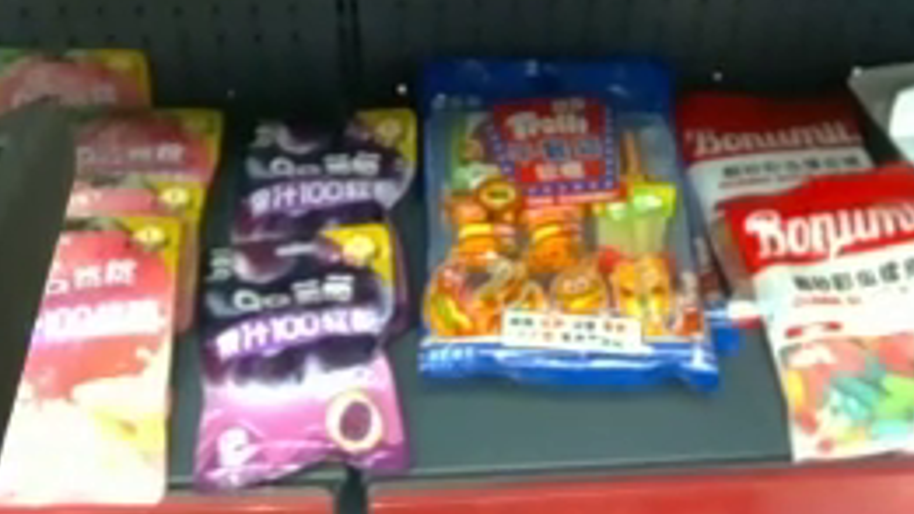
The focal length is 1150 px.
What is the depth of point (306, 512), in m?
0.585
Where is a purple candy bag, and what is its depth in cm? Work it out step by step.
Position in the image: (302, 396)
Edge pixels: (206, 368), (388, 360)
Span in the image = √((388 − 206)² + (368 − 360)²) = 182 px
True span ≈ 9.8 cm
Depth = focal length × true span ÷ span in the image = 1150 × 9.8 ÷ 182 = 61.9 cm
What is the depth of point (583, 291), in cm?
63.1
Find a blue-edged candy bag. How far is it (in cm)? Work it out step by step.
Position in the image: (558, 295)
Edge pixels: (432, 225), (688, 225)
Span in the image = 688 − 432 = 256 px
True span ≈ 14.8 cm
Depth = focal length × true span ÷ span in the image = 1150 × 14.8 ÷ 256 = 66.5 cm
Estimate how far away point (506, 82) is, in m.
0.730
